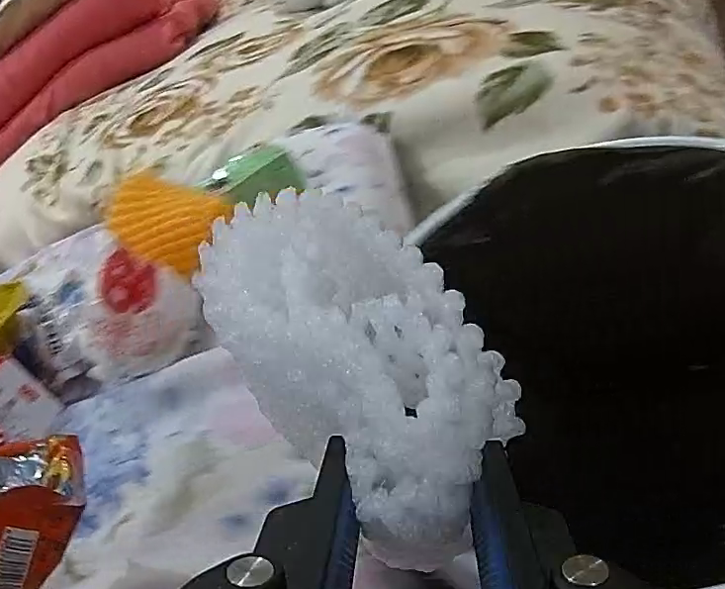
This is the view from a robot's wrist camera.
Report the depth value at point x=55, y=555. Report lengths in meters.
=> 0.172 m from the camera.
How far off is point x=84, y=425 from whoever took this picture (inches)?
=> Looks like 11.8 in.
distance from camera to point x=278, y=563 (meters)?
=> The camera is 0.081 m from point x=278, y=563.
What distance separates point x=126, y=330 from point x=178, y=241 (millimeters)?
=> The distance is about 56 mm.
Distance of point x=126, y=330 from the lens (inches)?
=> Depth: 11.6 in.
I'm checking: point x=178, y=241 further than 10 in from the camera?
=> yes
